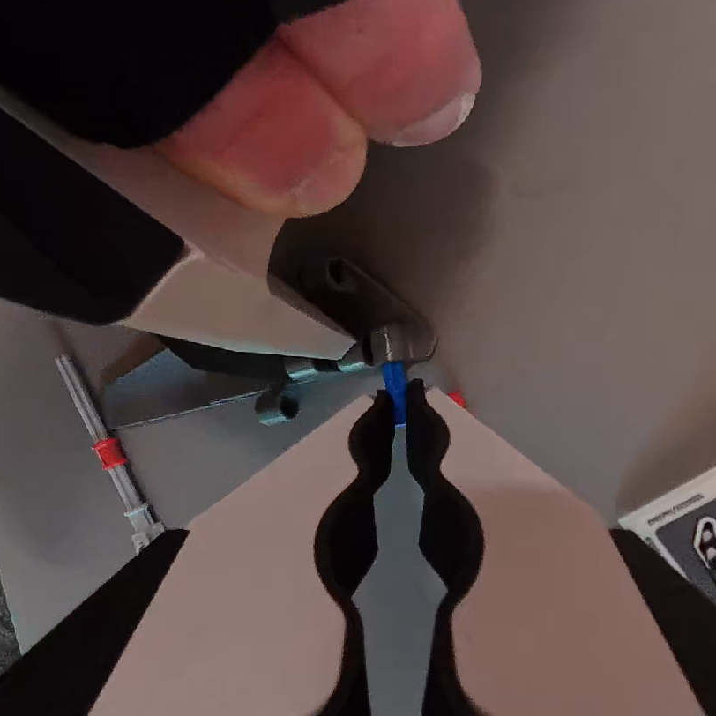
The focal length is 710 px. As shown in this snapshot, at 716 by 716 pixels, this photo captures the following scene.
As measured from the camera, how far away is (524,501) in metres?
0.095

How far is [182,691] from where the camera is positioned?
0.069m

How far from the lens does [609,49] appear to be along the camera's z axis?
128 millimetres

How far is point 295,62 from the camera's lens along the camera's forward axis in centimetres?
9.5

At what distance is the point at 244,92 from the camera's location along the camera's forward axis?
91 millimetres

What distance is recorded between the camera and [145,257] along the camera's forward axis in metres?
0.095

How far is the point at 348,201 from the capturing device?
158 millimetres

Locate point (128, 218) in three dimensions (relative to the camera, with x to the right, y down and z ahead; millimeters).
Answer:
(-27, -16, 91)

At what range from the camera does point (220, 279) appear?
0.348 feet

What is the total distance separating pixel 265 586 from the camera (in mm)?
82
